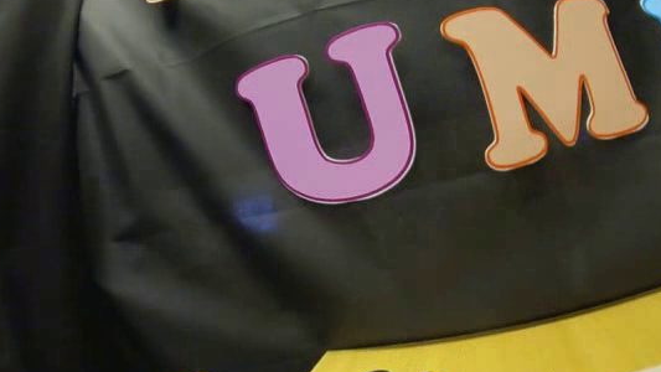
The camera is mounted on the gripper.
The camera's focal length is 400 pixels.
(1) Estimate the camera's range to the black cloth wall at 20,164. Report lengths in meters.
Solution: 0.573 meters
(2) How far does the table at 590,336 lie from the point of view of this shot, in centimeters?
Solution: 49.3 centimeters
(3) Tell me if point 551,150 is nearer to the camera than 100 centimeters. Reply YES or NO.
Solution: YES
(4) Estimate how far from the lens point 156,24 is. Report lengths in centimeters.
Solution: 73.9 centimeters
